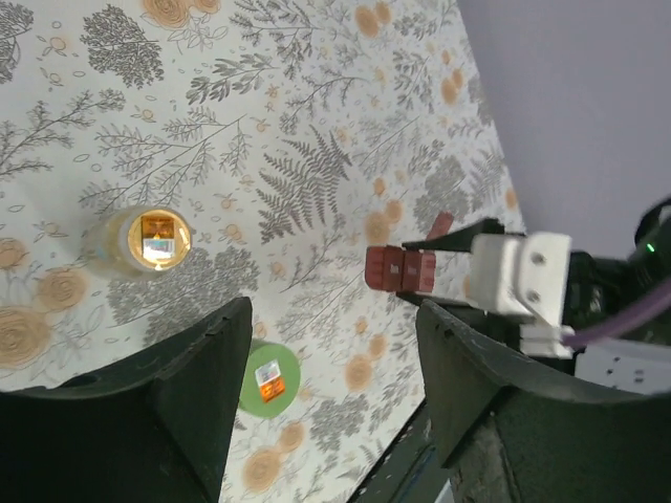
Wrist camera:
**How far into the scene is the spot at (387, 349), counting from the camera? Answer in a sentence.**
Measured from the camera, the spot at (387, 349) is 50.9 centimetres away.

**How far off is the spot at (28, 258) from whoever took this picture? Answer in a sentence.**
The depth at the spot at (28, 258) is 27.7 centimetres.

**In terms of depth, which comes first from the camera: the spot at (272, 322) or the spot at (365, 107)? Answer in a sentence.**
In the comparison between the spot at (272, 322) and the spot at (365, 107), the closer to the camera is the spot at (272, 322).

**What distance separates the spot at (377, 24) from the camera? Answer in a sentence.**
The image puts the spot at (377, 24) at a depth of 52.8 centimetres.

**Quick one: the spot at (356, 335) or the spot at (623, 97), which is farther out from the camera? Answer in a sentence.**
Between the spot at (623, 97) and the spot at (356, 335), the greater distance from the camera belongs to the spot at (623, 97).

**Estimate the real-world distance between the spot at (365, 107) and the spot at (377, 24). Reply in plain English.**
Straight-line distance, the spot at (365, 107) to the spot at (377, 24): 12.1 centimetres.

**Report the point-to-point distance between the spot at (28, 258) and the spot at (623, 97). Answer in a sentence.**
distance from the spot at (28, 258) to the spot at (623, 97) is roughly 77.8 centimetres

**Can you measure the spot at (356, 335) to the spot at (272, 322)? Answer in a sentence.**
The distance of the spot at (356, 335) from the spot at (272, 322) is about 11.8 centimetres.

